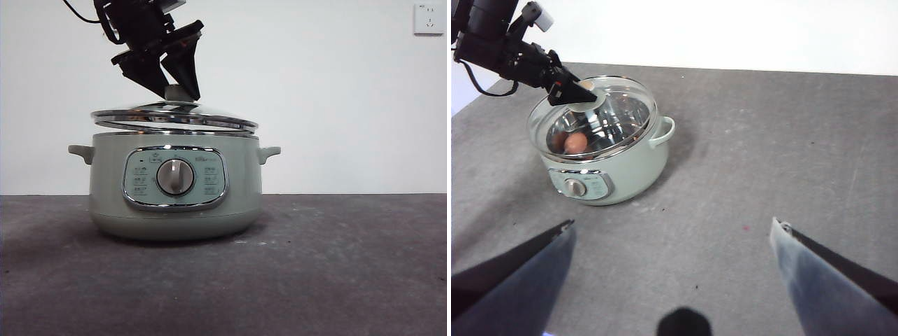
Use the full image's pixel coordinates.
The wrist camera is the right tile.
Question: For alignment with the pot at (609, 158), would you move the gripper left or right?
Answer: left

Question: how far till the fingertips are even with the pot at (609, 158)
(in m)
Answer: around 0.378 m

